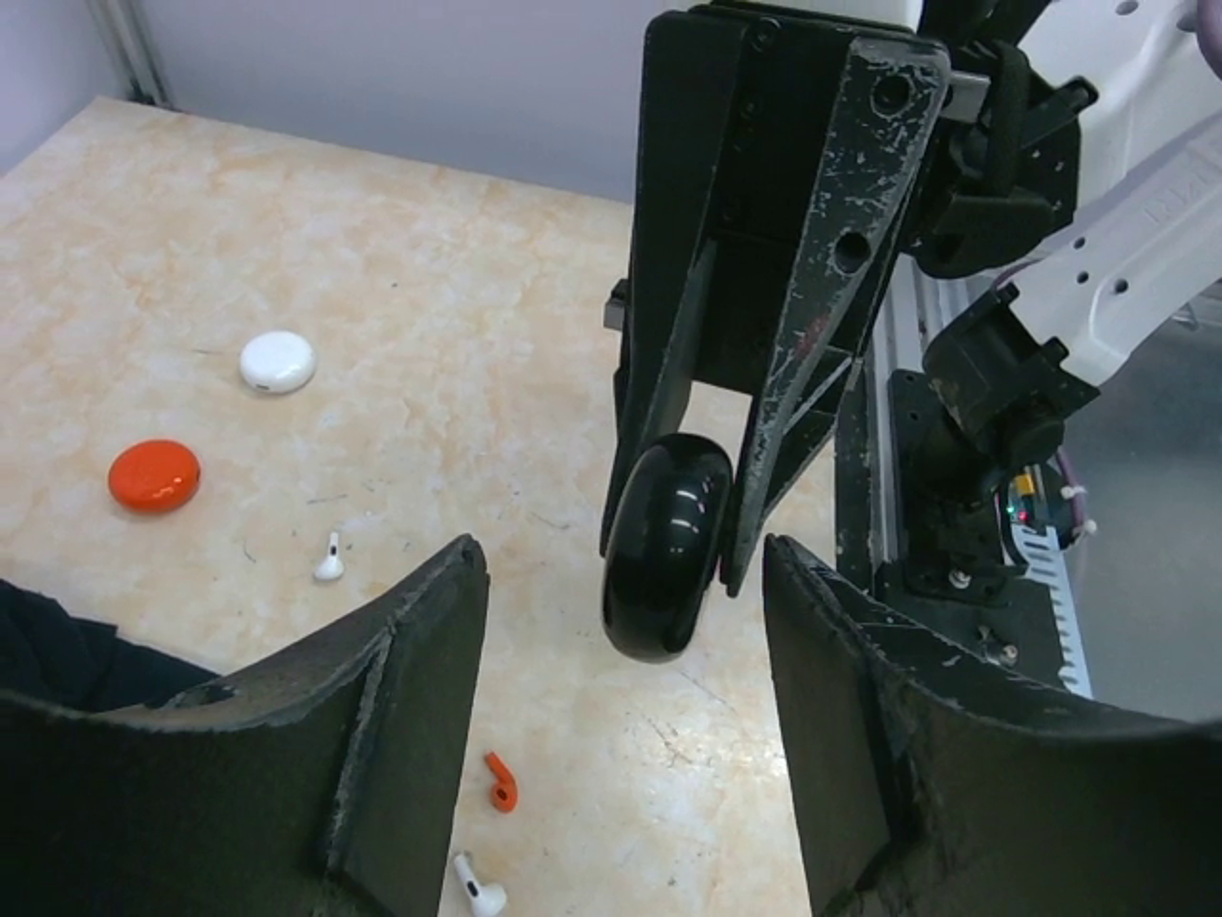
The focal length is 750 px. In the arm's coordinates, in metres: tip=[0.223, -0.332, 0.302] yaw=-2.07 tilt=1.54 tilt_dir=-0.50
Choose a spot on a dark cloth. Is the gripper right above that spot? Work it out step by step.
Dark cloth: at (65, 660)
Going straight down, the gripper lands at: (625, 555)
Error right in the picture ≈ -0.253 m
Error up in the picture ≈ 0.063 m, after correcting for the viewing angle (in raw pixels, the point is below the landing spot)
Picture right, in the arm's axes = (cos(yaw), sin(yaw)) = (cos(-2.07), sin(-2.07)) = (-0.479, -0.878)
Picture up, in the arm's axes = (-sin(yaw), cos(yaw)) = (0.878, -0.479)
Move = error right × picture right + error up × picture up = -0.253 × (-0.479, -0.878) + 0.063 × (0.878, -0.479) = (0.177, 0.192) m
Goal = tip + move = (0.223, -0.332) + (0.177, 0.192) = (0.400, -0.140) m
Length of the move = √(0.177² + 0.192²) = 0.261 m
Lined up (within 0.02 m)? 0.261 ≥ 0.02, so no
